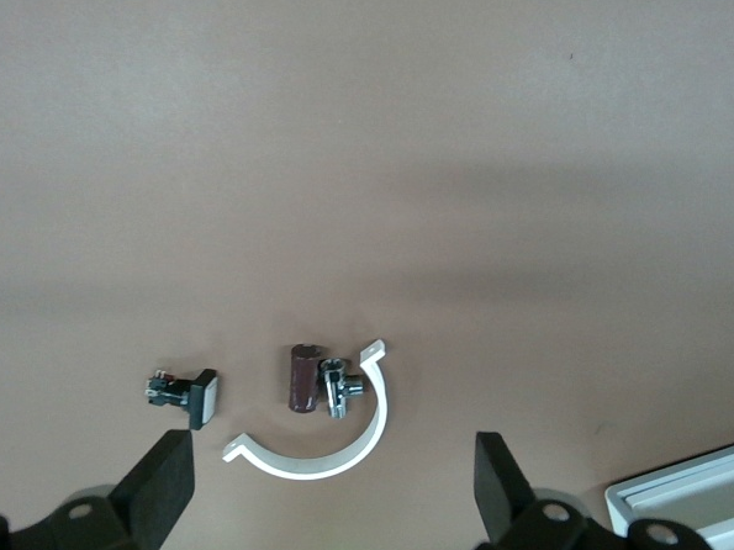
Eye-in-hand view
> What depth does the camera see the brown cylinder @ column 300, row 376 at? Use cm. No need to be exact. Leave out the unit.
45
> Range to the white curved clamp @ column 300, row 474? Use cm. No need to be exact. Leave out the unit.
49
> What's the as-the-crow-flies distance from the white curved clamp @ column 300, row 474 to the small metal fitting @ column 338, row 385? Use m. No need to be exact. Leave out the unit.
0.11
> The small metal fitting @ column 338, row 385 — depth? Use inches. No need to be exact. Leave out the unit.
18
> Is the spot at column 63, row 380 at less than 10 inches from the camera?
No
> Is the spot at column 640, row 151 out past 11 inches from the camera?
Yes
